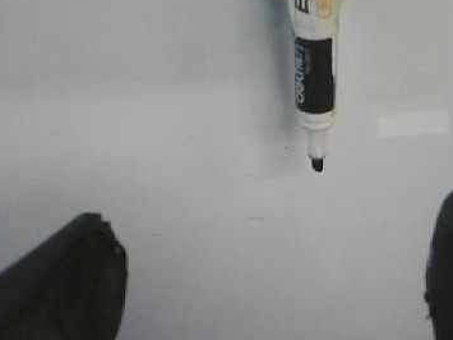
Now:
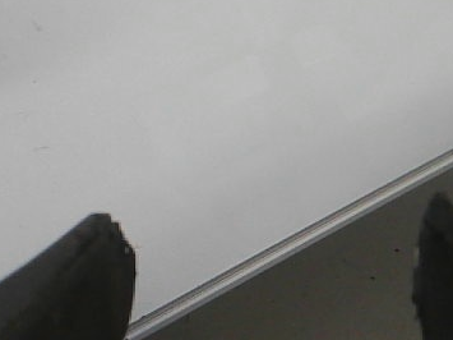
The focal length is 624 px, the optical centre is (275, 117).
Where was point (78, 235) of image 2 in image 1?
on the gripper
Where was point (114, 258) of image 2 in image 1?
on the gripper
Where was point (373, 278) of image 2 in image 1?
out of view
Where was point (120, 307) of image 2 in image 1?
on the gripper
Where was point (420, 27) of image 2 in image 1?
out of view
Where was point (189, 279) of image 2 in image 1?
out of view
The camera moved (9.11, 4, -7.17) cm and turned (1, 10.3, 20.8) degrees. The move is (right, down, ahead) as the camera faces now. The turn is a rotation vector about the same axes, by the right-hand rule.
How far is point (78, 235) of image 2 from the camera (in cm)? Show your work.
In image 1: it moves with the camera, so can't triangulate
Estimated depth ~ 10.4 cm
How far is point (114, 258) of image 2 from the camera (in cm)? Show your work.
In image 1: it moves with the camera, so can't triangulate
Estimated depth ~ 10.9 cm
